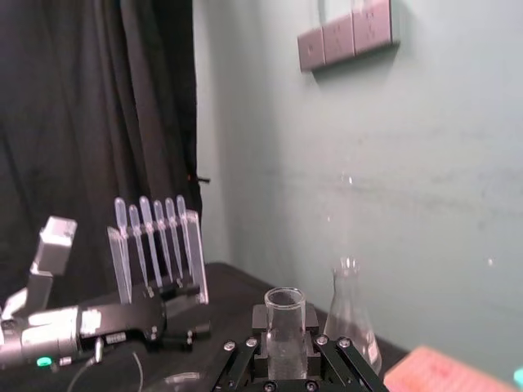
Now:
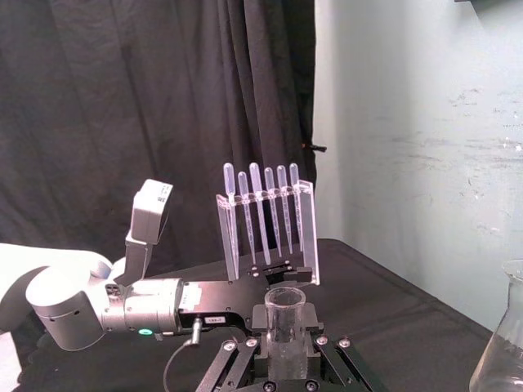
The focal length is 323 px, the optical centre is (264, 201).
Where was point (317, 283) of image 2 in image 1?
[206, 302]
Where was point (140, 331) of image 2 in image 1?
[38, 362]
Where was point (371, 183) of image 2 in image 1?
[251, 210]
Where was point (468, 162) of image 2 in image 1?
[321, 191]
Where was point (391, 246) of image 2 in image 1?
[270, 264]
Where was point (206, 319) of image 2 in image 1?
[107, 339]
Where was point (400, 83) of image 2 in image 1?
[268, 126]
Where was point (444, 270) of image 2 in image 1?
[312, 279]
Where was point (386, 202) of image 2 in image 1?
[264, 226]
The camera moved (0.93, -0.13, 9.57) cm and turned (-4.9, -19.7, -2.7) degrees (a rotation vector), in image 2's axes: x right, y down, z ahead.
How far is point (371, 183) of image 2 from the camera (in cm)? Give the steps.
Same point in image 1: (251, 210)
Lens distortion: small
Without the rotation = (251, 210) rotated by (4.9, 19.7, 2.7) degrees = (366, 184)
Shift in x = 366 - 371 = -5 px, too small to triangulate
Depth ~ 110.8 cm
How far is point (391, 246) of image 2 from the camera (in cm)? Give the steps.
Same point in image 1: (270, 264)
Lens distortion: small
Without the rotation = (270, 264) rotated by (4.9, 19.7, 2.7) degrees = (383, 242)
Shift in x = 383 - 391 = -8 px, too small to triangulate
Depth ~ 106.4 cm
